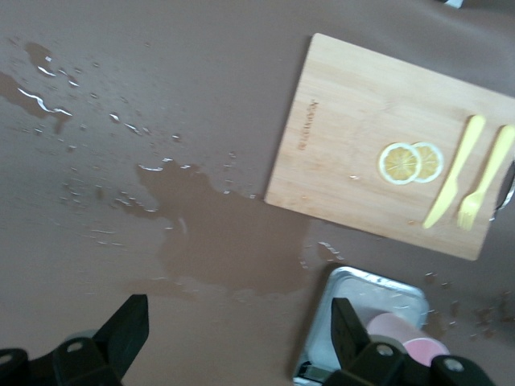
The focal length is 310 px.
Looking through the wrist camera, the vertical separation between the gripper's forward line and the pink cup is 126 millimeters down.
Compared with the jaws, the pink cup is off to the right.
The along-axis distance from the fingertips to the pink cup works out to 180 millimeters.
